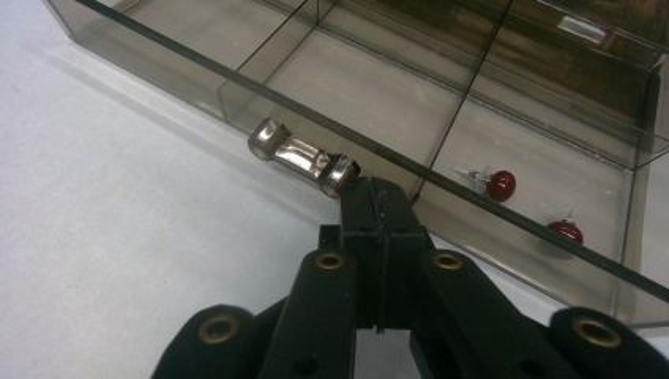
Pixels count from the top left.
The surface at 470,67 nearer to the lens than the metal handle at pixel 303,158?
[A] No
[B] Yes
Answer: A
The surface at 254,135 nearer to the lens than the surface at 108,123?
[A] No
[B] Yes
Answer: B
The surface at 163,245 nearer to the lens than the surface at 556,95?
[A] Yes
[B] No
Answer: A
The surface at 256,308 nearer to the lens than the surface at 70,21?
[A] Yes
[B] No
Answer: A
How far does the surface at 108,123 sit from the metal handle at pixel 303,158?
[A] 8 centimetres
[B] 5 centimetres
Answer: A
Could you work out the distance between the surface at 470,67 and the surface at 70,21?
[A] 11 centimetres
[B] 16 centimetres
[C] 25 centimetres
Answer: B
